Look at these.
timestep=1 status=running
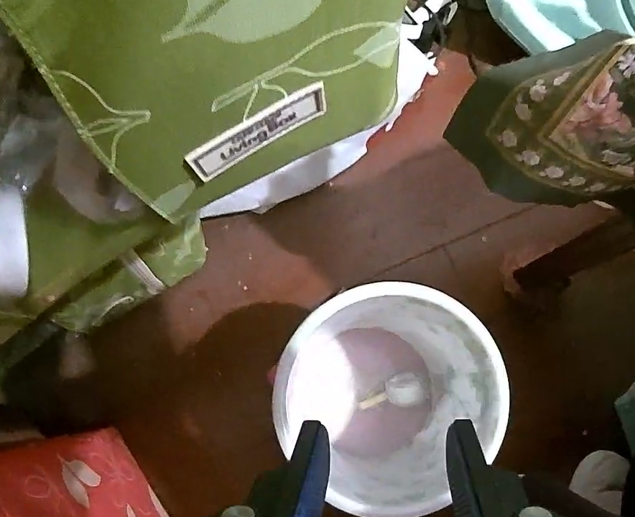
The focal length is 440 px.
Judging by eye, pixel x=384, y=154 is 22.7 in from the camera.
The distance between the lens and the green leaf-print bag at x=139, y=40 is 4.0 in.
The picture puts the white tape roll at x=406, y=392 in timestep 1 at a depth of 17.8 in.
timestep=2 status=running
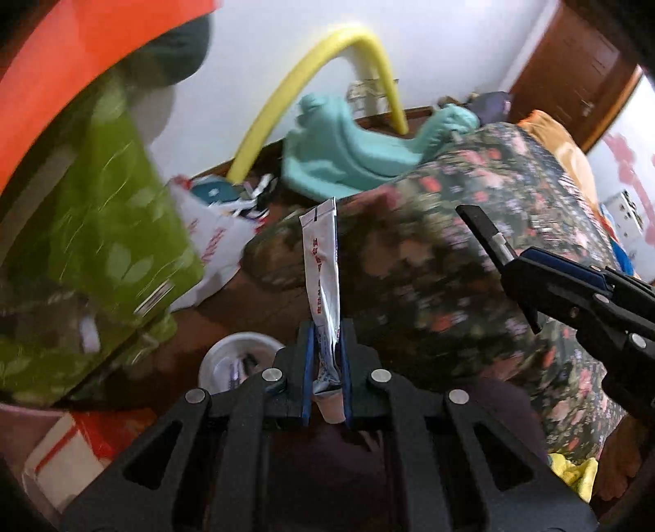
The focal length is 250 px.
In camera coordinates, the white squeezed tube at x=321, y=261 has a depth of 4.7 in.
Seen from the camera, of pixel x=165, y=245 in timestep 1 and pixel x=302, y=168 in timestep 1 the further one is pixel x=302, y=168 in timestep 1.
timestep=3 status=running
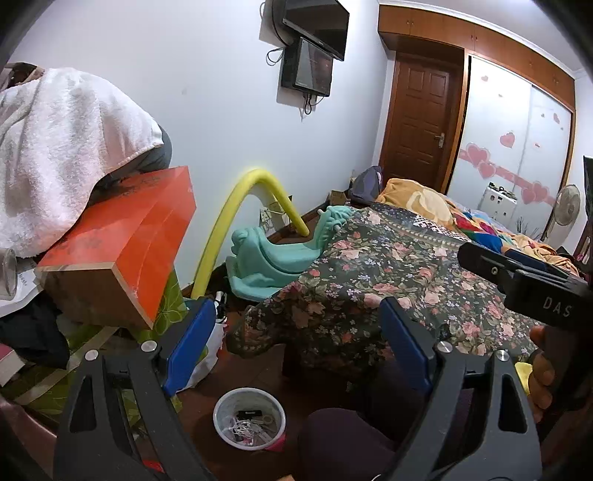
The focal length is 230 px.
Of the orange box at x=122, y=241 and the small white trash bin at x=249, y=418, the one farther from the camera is the small white trash bin.
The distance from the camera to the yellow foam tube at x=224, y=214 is 37.9 in.
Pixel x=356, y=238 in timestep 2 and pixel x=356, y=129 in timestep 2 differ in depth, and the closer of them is pixel x=356, y=238 in timestep 2.
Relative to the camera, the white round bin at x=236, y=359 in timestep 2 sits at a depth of 21.3 in.
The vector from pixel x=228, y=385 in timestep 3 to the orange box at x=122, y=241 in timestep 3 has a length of 28.2 in.
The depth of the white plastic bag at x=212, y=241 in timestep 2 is 20.4 in.
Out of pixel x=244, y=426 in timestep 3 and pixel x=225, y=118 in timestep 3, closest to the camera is pixel x=244, y=426 in timestep 3.
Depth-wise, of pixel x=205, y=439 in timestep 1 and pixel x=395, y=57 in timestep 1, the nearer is pixel x=395, y=57 in timestep 1.
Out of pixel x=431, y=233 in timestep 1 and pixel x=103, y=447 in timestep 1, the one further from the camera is pixel x=431, y=233 in timestep 1.
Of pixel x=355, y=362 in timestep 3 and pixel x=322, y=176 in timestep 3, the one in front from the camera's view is pixel x=355, y=362 in timestep 3.
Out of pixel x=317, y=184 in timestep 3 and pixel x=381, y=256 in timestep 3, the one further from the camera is pixel x=317, y=184 in timestep 3.
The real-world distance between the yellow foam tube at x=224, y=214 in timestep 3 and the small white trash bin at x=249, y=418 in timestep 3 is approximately 32.0 in.
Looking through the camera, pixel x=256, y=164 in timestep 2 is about 31.9 in away.
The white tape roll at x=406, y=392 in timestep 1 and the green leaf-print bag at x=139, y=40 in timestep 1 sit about 16.9 in from each other.
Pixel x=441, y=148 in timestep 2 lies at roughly 25.8 in from the camera.
